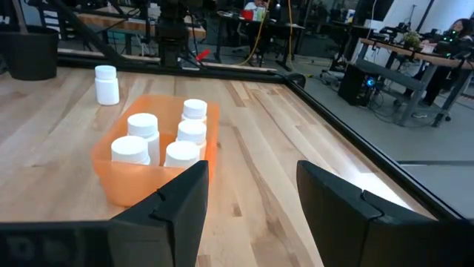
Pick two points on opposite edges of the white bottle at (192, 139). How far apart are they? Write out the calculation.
Actual size ≈ 3.4 cm
Edges: (177, 137), (206, 141)
Apparent size = √((206 - 177)² + (141 - 137)²) = 29 px
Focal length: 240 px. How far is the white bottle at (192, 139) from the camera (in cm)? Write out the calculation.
Distance from the camera = focal length × actual size / apparent size = 240 × 3.4 / 29 = 28.1 cm
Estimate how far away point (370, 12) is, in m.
3.455
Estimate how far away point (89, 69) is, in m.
0.642
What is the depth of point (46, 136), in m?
0.357
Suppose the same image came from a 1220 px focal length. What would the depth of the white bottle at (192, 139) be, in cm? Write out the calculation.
Distance from the camera = focal length × actual size / apparent size = 1220 × 3.4 / 29 = 143.0 cm
